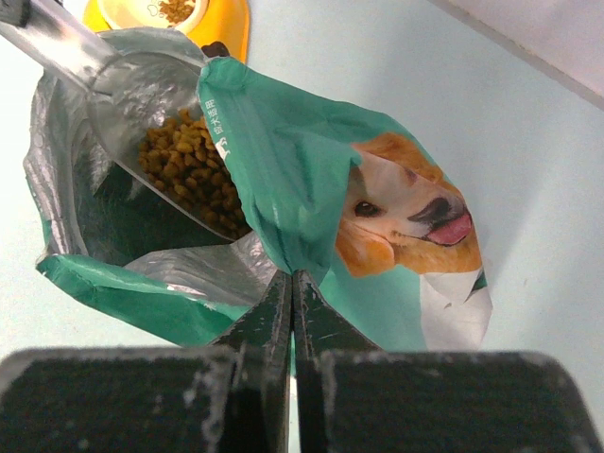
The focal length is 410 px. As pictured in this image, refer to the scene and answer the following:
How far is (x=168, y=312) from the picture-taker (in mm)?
162

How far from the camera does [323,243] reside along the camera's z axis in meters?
0.155

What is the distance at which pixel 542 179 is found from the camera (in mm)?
493

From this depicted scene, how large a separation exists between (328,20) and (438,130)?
20.5cm

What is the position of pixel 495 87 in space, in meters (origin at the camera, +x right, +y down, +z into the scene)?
(0.246, -0.177, 0.519)

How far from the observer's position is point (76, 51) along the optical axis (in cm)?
17.0

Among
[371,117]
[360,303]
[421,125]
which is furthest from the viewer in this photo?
[421,125]

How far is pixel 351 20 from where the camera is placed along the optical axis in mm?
534

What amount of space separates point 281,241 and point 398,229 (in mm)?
63

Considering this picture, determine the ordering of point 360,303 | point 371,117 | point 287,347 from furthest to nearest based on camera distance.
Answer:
point 371,117 → point 360,303 → point 287,347

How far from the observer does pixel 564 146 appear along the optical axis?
50.4 centimetres

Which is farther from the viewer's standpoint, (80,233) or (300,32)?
(300,32)

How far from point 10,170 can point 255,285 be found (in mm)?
458

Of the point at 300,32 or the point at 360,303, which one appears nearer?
the point at 360,303

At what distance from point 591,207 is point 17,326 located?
669 millimetres

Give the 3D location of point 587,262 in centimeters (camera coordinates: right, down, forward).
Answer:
(33.0, 4.2, 47.2)

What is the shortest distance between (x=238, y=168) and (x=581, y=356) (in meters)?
0.475

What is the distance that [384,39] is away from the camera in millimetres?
530

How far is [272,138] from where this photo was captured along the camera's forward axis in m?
0.164

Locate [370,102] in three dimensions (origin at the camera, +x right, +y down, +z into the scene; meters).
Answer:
(0.084, -0.154, 0.508)

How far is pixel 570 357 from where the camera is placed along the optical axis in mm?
447

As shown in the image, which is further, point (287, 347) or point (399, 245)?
point (399, 245)

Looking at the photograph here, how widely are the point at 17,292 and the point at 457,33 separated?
62.0cm
